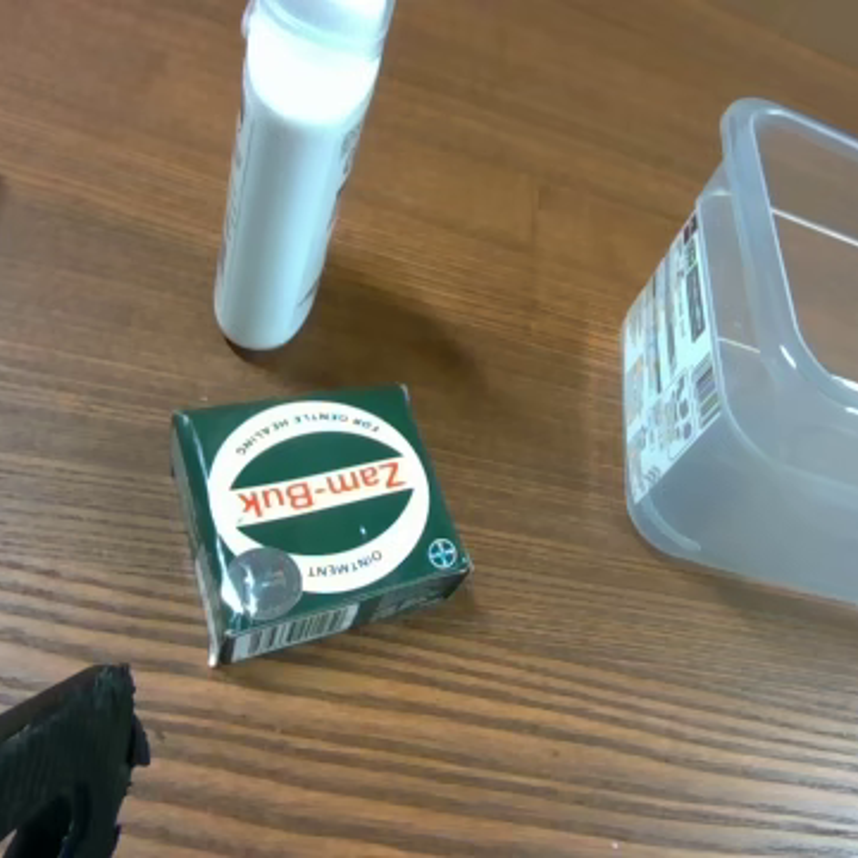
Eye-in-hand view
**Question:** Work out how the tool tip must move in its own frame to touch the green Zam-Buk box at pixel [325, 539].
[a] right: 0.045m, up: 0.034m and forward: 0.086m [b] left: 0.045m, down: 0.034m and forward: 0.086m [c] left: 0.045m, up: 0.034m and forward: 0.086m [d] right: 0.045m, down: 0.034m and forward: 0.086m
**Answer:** [b] left: 0.045m, down: 0.034m and forward: 0.086m

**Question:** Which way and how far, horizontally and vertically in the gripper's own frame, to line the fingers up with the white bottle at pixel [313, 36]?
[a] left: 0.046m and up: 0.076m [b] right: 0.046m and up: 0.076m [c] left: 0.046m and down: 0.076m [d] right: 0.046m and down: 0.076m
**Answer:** [a] left: 0.046m and up: 0.076m

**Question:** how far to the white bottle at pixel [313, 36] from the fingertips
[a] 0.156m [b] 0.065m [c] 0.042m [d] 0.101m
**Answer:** [a] 0.156m

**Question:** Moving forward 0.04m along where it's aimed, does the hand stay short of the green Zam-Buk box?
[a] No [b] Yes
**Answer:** [b] Yes

